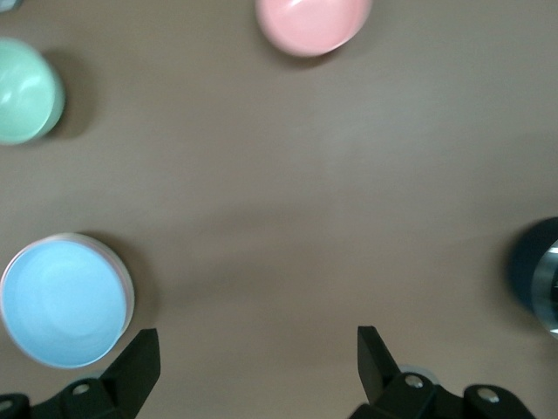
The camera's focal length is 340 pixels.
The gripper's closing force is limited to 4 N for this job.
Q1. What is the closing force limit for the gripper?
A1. 4 N

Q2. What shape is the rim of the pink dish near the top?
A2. Its rim is round, though the top of the dish is cut off by the edge of the photo.

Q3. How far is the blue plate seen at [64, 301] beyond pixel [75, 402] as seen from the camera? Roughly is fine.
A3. Around 44 cm.

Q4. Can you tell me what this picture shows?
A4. A view from above of a plain greyish-brown surface with a few round, colourful dishes and a dark cylindrical object around the edges, and black gripper fingers at the bottom.

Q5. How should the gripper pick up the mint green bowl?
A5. Grip it gently by the rim and keep it level as it is lifted.

